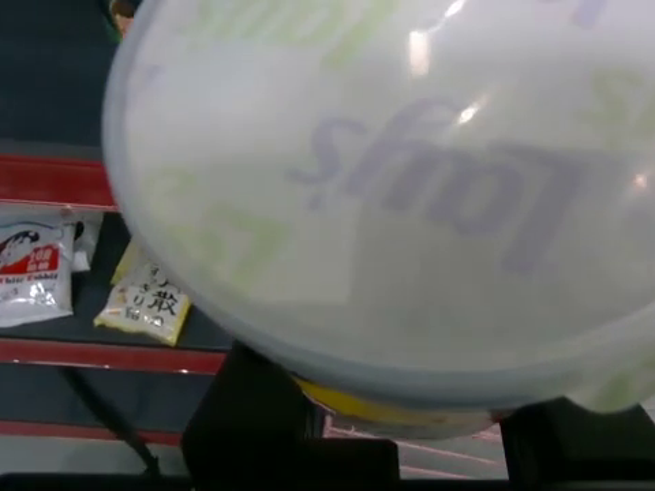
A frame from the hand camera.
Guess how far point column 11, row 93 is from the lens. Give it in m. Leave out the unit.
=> 0.380
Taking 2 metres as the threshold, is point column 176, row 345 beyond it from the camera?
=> no
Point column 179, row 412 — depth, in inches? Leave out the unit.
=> 40.9
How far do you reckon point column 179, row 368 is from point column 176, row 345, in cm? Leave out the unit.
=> 4.4
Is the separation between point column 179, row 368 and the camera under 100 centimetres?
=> yes
